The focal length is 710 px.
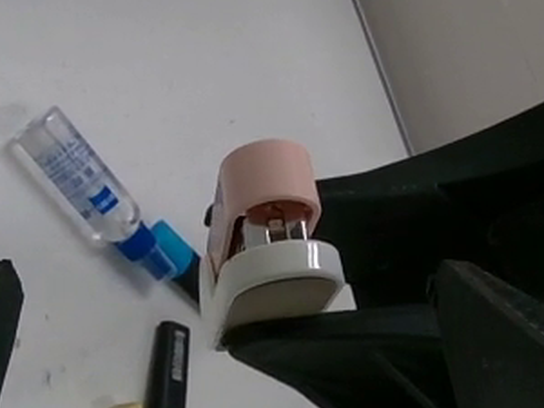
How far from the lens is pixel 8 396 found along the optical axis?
375 mm

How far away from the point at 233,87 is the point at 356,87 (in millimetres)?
224

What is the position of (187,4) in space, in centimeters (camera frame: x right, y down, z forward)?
(-7.1, -16.8, 59.5)

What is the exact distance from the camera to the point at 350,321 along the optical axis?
17.7cm

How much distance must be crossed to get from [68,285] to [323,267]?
30.2cm

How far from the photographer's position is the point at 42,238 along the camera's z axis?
419mm

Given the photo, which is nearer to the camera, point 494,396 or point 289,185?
point 494,396

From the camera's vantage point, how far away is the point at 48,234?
1.387 feet

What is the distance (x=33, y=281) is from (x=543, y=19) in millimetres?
649

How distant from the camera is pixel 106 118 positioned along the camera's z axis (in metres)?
0.487

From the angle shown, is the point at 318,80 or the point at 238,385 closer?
the point at 238,385

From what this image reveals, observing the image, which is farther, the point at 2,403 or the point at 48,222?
the point at 48,222

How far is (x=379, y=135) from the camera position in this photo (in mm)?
807

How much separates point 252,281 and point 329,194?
52mm

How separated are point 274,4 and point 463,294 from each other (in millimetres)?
613

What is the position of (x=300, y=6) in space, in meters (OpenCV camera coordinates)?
(0.029, -0.208, 0.746)

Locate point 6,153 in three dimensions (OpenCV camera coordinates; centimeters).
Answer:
(-15.8, -3.0, 41.6)

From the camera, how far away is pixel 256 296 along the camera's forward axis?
160 millimetres

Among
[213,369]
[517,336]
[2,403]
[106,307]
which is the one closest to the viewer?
[517,336]

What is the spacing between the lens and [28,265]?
16.02 inches

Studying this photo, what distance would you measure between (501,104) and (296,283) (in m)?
0.755

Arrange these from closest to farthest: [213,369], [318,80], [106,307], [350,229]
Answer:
[350,229] < [106,307] < [213,369] < [318,80]

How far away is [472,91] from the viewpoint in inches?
34.14
